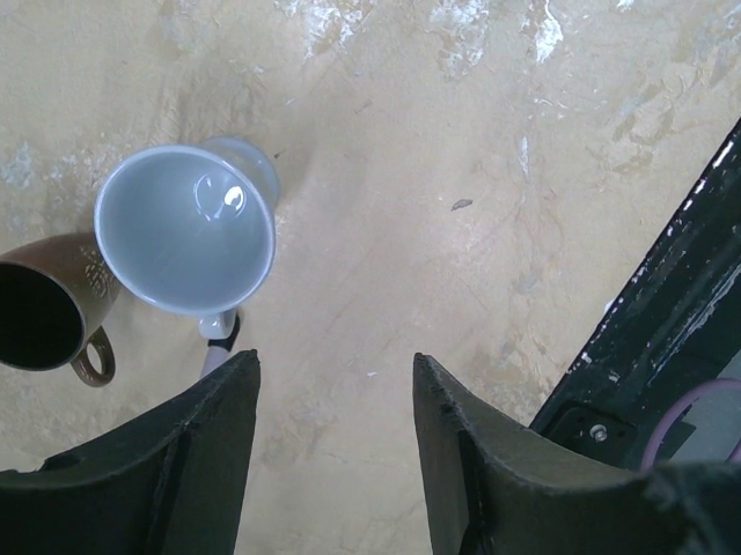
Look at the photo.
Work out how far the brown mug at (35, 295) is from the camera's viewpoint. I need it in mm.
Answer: 310
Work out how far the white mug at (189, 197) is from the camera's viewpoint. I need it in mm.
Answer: 302
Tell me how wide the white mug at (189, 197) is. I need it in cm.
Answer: 8.3
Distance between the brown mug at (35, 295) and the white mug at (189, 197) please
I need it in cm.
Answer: 11.7
